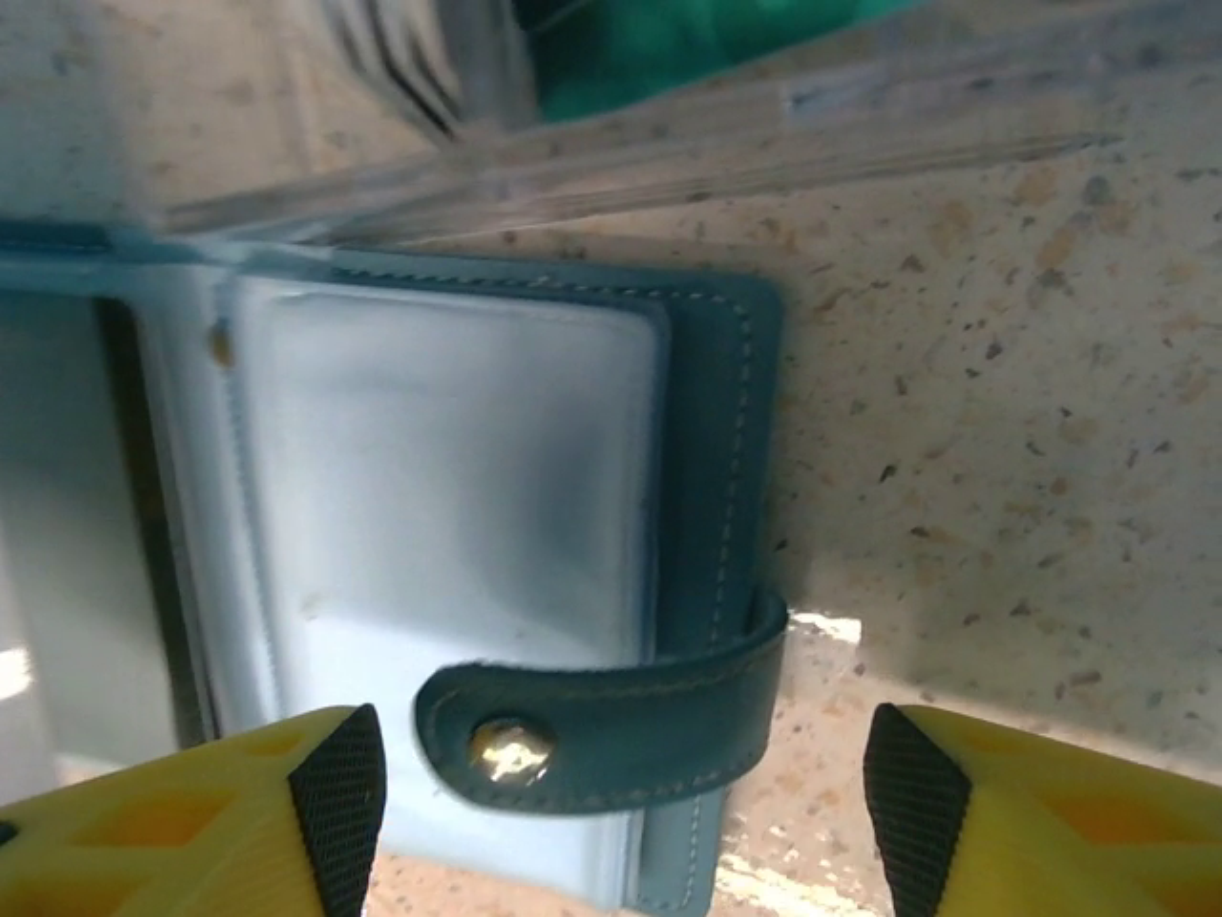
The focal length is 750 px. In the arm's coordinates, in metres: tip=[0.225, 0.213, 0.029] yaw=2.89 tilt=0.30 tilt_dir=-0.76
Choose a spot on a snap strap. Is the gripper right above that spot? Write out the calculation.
Snap strap: pixel (631, 717)
Going straight down, the gripper lands at: (624, 744)
Gap right in the picture ≈ 0.002 m
Gap up in the picture ≈ 0.008 m
Picture right, in the arm's axes = (cos(yaw), sin(yaw)) = (cos(2.89), sin(2.89)) = (-0.969, 0.249)
Picture up, in the arm's axes = (-sin(yaw), cos(yaw)) = (-0.249, -0.969)
Move = gap right * picture right + gap up * picture up = 0.002 * (-0.969, 0.249) + 0.008 * (-0.249, -0.969) = (-0.004, -0.007) m
Goal = tip + move = (0.225, 0.213) + (-0.004, -0.007) = (0.221, 0.206) m
Distance to move = sqrt((-0.004)^2 + (-0.007)^2) = 0.008 m
Lined up (within 0.02 m)? 0.008 < 0.02, so yes
